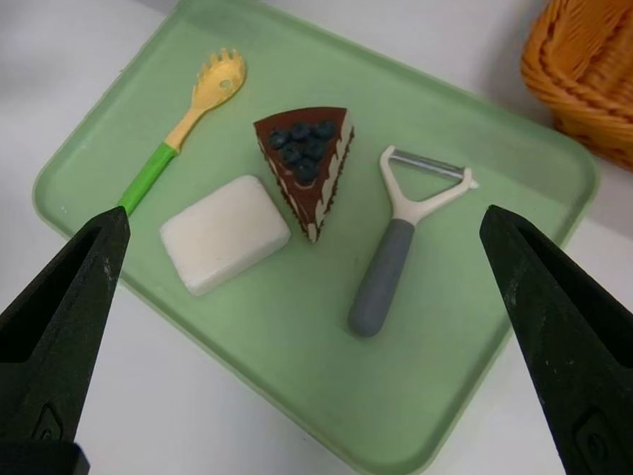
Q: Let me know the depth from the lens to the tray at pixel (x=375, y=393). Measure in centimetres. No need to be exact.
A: 31 centimetres
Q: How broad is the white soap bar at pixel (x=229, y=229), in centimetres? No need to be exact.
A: 8 centimetres
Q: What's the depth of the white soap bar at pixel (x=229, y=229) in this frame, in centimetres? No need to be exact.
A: 33 centimetres
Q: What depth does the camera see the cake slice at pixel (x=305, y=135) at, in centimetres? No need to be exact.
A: 32 centimetres
